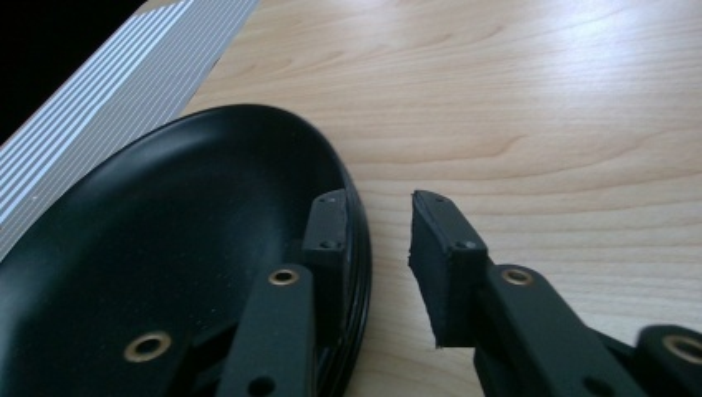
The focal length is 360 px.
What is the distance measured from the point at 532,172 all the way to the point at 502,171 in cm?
1.3

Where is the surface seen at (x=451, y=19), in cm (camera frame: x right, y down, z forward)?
(7.2, -12.8, 25.4)

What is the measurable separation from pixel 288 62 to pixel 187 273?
0.654ft

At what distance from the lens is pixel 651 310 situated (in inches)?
4.81

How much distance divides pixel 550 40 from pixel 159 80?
14.84 inches

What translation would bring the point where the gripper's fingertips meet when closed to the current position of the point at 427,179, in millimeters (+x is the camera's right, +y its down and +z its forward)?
(31, -19, 73)

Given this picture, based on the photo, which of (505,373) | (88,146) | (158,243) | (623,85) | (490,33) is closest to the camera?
(505,373)

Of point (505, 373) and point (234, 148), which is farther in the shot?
point (234, 148)

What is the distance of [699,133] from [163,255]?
26.3 centimetres

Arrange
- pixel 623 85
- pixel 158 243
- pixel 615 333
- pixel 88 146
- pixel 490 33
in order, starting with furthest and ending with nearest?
pixel 88 146, pixel 490 33, pixel 158 243, pixel 623 85, pixel 615 333

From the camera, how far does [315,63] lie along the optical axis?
288 millimetres

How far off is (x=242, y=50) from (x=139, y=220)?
0.212 meters

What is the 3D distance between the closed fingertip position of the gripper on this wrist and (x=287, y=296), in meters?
0.052

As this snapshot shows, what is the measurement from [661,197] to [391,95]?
0.149 metres

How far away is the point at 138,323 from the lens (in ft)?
0.592

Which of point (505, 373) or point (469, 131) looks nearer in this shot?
point (505, 373)

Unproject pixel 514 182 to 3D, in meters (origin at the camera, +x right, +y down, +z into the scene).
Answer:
(0.077, -0.008, 0.167)

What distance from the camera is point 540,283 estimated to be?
0.070 meters

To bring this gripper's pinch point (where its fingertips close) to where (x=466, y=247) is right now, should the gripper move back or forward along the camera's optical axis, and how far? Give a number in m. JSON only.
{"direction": "back", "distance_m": 0.036}

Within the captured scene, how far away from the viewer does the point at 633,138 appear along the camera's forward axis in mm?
158

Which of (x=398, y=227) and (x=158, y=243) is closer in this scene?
(x=398, y=227)

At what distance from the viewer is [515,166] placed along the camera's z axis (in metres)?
0.171

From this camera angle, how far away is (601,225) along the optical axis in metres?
0.143

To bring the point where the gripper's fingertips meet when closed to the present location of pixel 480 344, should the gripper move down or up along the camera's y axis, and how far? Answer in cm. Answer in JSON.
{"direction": "down", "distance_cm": 2.2}

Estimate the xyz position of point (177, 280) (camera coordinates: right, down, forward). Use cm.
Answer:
(-9.0, 4.2, 18.8)

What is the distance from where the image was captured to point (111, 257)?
0.209 m

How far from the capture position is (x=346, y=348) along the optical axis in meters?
0.099
